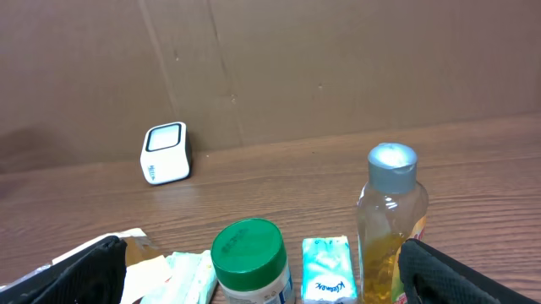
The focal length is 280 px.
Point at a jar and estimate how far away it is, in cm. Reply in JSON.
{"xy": [248, 256], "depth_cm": 22.8}
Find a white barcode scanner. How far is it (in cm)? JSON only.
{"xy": [166, 152], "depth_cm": 53.2}
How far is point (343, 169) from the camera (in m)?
0.478
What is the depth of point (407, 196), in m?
0.181
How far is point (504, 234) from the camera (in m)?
0.297
